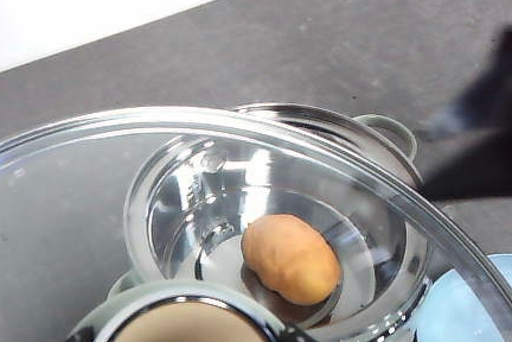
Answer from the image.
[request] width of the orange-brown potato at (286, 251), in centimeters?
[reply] About 6.2 cm.
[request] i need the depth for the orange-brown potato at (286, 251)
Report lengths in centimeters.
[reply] About 44.1 cm.
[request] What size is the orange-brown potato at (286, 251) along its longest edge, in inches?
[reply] About 3.5 in.
